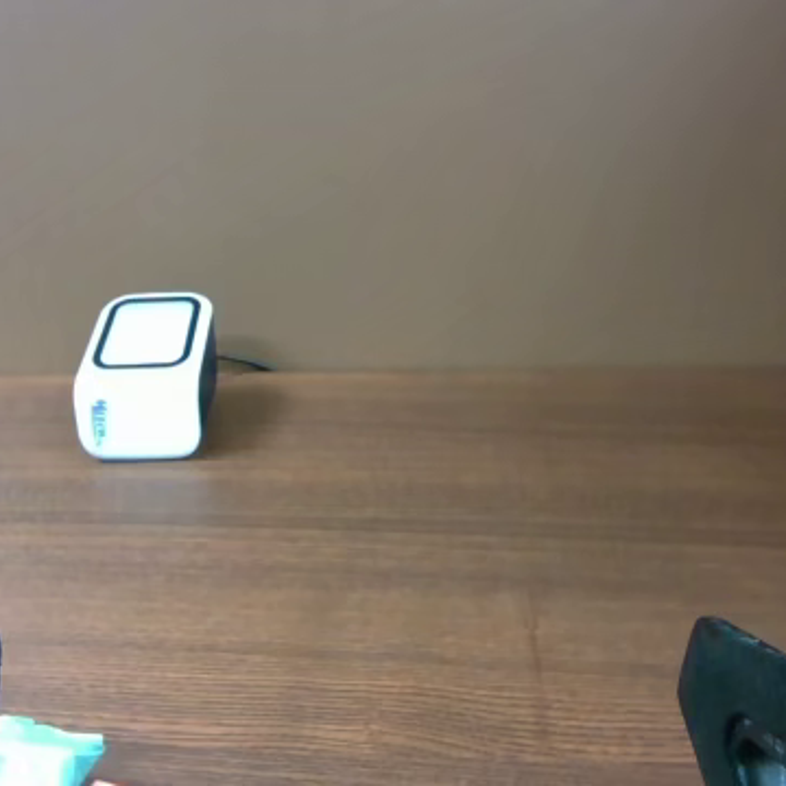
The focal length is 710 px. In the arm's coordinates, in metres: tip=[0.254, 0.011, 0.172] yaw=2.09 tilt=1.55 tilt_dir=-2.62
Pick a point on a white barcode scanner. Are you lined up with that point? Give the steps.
White barcode scanner: pixel (145, 378)
Spot straight below the gripper: below the picture
Gap right in the picture ≈ -0.145 m
Gap up in the picture ≈ 0.377 m
Picture right, in the arm's axes = (cos(yaw), sin(yaw)) = (cos(2.09), sin(2.09)) = (-0.496, 0.868)
Picture up, in the arm's axes = (-sin(yaw), cos(yaw)) = (-0.868, -0.496)
Move = gap right × picture right + gap up × picture up = -0.145 × (-0.496, 0.868) + 0.377 × (-0.868, -0.496) = (-0.255, -0.313) m
Target = tip + move = (0.254, 0.011) + (-0.255, -0.313) = (-0.001, -0.302) m
Length of the move = √((-0.255)² + (-0.313)²) = 0.404 m
Lined up (within 0.02 m)? 0.404 ≥ 0.02, so no
